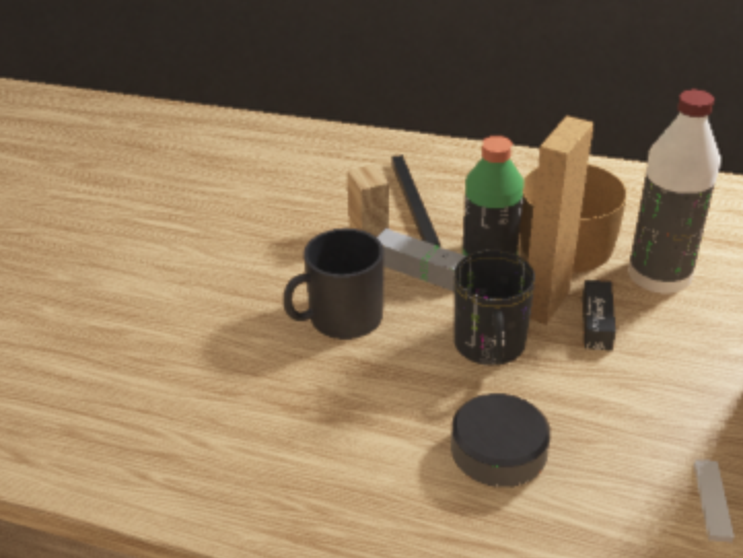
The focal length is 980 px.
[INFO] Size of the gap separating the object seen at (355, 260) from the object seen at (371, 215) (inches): 2.9 inches
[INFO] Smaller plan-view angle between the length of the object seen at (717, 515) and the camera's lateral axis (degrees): 84°
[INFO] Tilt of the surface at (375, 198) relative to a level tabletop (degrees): 89°
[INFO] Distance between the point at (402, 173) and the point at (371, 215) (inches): 5.4 inches
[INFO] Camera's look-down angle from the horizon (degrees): 39°
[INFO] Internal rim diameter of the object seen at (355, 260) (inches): 2.8 inches
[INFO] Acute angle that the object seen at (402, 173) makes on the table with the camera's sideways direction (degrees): 79°
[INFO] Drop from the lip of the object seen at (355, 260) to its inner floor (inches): 3.0 inches
